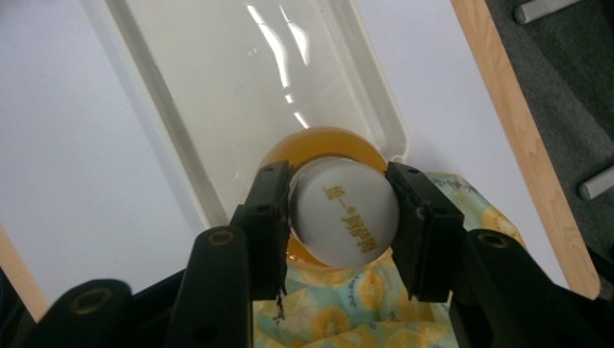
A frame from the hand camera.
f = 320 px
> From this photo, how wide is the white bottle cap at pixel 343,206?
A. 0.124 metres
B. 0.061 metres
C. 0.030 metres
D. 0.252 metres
C.
